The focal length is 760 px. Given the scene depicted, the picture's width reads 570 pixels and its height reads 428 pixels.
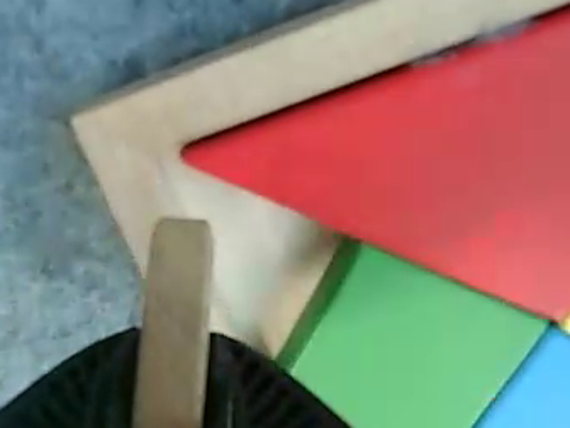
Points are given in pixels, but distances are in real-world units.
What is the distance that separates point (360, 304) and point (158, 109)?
46 mm

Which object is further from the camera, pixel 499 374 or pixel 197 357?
pixel 499 374

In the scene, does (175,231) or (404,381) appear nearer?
(175,231)

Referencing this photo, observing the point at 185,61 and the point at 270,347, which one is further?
the point at 270,347

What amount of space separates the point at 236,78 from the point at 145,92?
0.045ft

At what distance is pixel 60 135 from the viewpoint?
122mm

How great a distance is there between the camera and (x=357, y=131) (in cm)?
11.5

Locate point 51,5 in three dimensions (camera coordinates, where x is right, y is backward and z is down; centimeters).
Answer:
(-3.5, -11.4, -3.2)

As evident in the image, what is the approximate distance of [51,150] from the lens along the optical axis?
4.85 inches

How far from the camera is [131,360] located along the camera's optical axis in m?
0.112

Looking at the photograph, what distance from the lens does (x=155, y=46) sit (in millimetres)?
118

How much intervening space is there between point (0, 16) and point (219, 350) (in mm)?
61

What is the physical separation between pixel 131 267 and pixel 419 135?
2.14 inches

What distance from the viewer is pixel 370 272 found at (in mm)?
125

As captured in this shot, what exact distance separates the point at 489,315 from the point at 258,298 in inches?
1.51

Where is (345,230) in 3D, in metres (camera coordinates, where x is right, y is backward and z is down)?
(0.009, -0.121, 0.003)

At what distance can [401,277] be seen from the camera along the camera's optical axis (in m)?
0.126

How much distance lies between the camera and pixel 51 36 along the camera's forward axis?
11.6cm

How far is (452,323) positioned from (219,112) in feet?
0.172

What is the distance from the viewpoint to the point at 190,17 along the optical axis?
11.6 centimetres

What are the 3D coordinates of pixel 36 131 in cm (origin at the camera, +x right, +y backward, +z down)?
(-4.0, -12.2, -1.3)
